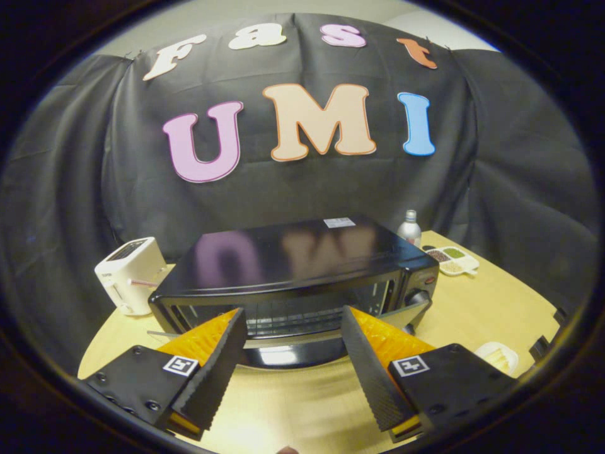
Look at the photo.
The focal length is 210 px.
Question: Between the surface at (278, 386) and the surface at (166, 172), how much farther out is the latter, in m? Roughly is fine.
Answer: 0.41

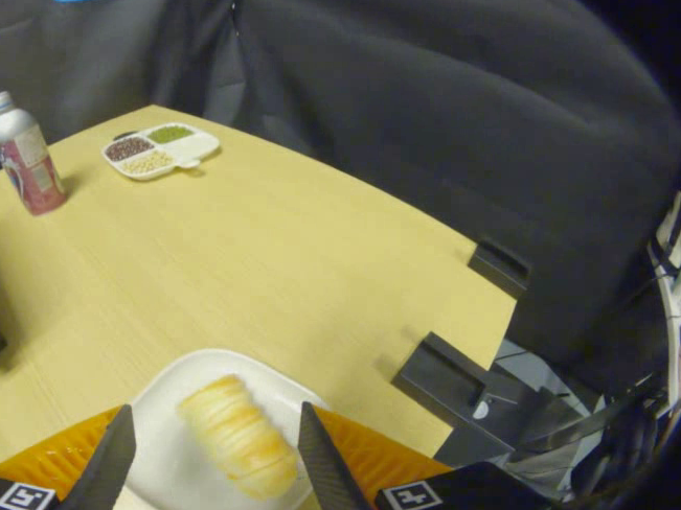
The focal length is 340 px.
Question: Between the surface at (139, 437) and the surface at (105, 238), how much farther out is the latter, in m? Roughly is fine.
Answer: 0.14

